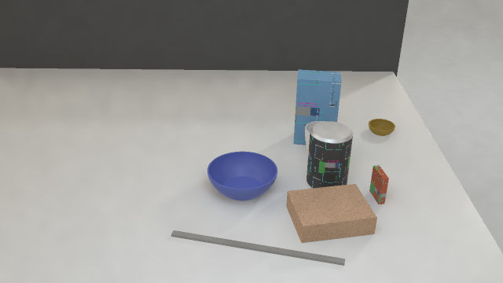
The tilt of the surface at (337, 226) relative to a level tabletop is 90°.
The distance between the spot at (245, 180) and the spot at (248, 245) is 18.2 cm.
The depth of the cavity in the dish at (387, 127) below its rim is 1.4 cm.
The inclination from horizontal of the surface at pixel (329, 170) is 90°.
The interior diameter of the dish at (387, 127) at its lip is 5.0 cm.
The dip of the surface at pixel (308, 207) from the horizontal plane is 0°.
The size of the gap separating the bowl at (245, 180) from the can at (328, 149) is 5.7 cm.
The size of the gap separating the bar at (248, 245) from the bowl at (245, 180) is 8.9 cm.
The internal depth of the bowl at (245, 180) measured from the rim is 3.8 cm.
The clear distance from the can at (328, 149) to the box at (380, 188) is 4.1 cm.
